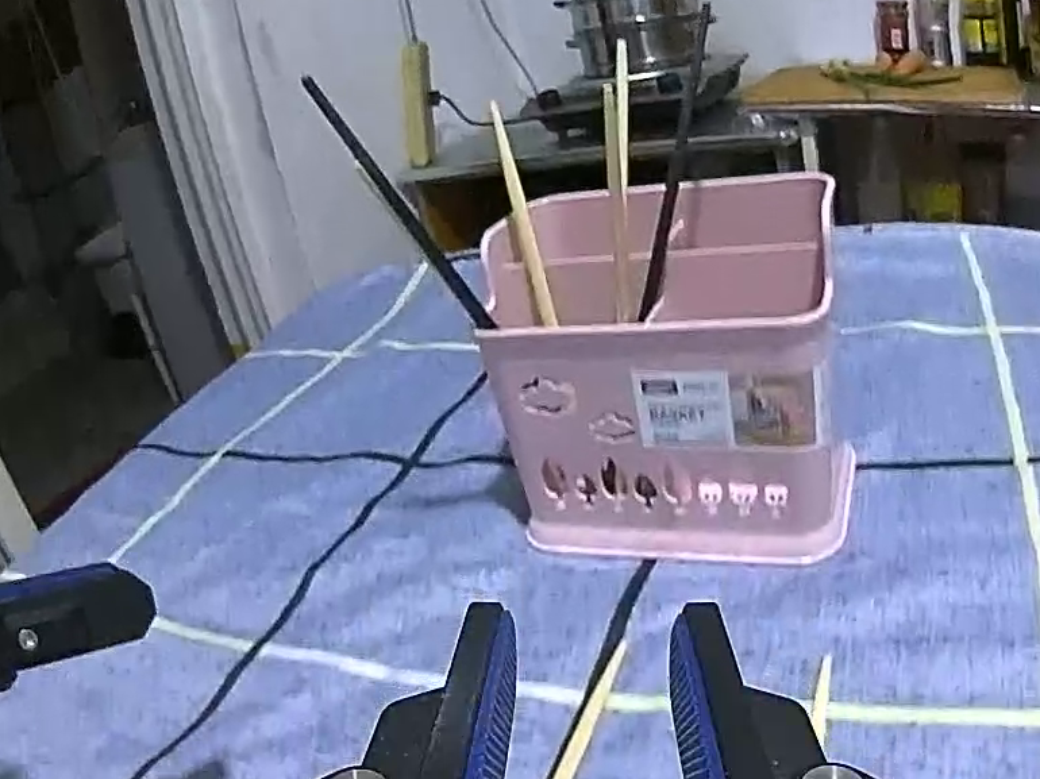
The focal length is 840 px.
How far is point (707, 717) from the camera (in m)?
0.10
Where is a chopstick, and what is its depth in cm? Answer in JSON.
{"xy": [520, 212], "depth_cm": 36.5}
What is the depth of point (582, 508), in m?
0.37
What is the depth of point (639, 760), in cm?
26.6
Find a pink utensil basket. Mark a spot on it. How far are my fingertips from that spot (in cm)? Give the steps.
Where the fingertips would meet: pixel (592, 651), depth ≈ 12.9 cm
Pink utensil basket: pixel (677, 432), depth ≈ 33.2 cm
Forward = object depth − fingertip depth = 33.2 − 12.9 = 20.3 cm
Right of the fingertips ≈ 3.5 cm
Down from the fingertips ≈ -3.2 cm
Distance = √(forward² + right² + down²) = √(20.3² + 3.5² + (-3.2)²) = 20.8 cm
